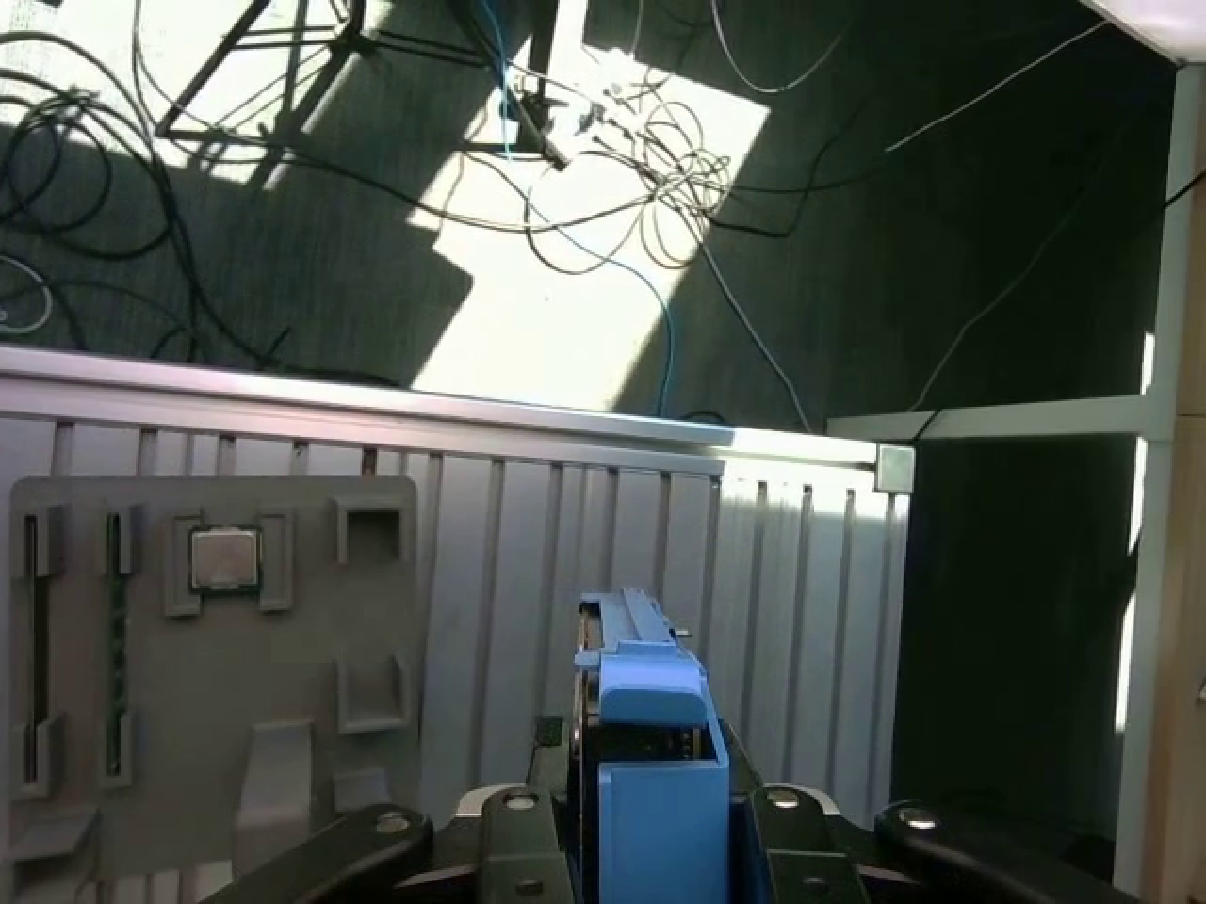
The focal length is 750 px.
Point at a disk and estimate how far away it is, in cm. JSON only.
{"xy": [651, 763], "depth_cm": 11.7}
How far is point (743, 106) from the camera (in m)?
1.525
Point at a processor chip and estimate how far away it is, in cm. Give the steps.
Location: (228, 560)
Opposite edges: (224, 528), (224, 590)
Size in pixels = 590 - 528 = 62 px
True size: about 3.4 cm
Depth = focal length * true size / size in pixels = 750 * 3.4 / 62 = 41.1 cm
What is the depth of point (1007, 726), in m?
1.860
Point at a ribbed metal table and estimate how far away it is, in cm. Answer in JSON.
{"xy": [566, 547], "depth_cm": 50.0}
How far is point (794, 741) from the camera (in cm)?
56.4
